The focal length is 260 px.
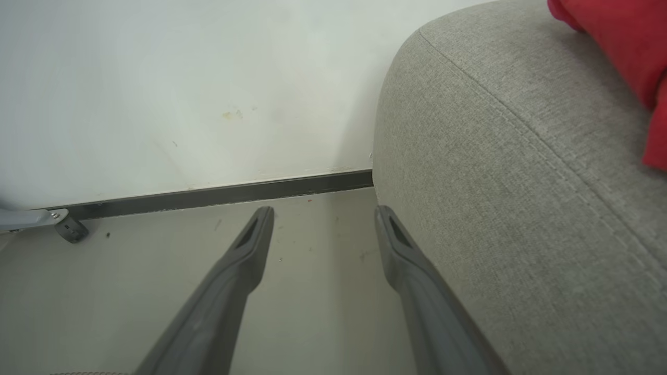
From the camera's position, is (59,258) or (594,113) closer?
(594,113)

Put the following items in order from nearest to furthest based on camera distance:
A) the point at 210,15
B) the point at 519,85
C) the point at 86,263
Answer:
the point at 519,85 → the point at 210,15 → the point at 86,263

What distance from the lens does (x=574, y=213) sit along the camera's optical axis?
0.321 ft

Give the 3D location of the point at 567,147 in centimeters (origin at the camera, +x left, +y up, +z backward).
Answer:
(-10.3, 2.6, -10.9)

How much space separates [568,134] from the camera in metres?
0.112

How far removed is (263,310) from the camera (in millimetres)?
413

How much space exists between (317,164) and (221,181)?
0.207m

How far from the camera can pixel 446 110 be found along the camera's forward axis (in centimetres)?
18.1

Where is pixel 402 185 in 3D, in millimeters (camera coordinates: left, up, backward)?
(-68, 21, -253)

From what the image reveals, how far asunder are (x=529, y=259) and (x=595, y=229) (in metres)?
0.026

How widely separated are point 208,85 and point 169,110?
3.54 inches

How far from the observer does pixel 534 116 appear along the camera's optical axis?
0.127 m

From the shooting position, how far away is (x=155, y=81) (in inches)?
15.21

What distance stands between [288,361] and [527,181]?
1.207 ft

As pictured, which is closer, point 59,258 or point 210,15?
point 210,15

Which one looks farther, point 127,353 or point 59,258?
point 59,258

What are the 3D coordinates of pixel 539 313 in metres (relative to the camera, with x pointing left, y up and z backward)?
(-0.084, -0.044, -0.101)

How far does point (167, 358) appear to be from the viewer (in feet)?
0.174

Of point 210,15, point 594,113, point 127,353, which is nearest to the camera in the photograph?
point 594,113

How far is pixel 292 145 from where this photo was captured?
479 millimetres

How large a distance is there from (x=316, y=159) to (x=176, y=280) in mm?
346

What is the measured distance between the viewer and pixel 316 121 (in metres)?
0.444

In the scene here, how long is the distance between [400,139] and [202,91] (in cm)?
33.3
